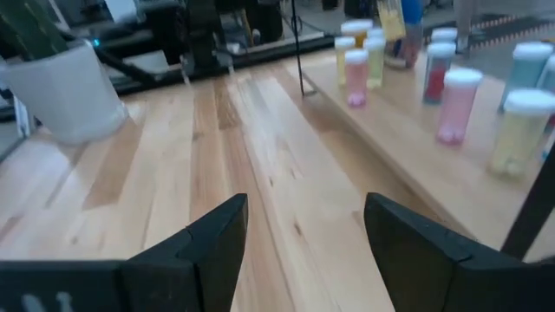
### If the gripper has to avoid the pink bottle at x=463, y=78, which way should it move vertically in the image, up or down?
Down

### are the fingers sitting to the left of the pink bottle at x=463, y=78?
Yep

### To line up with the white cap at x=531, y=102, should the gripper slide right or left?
Right

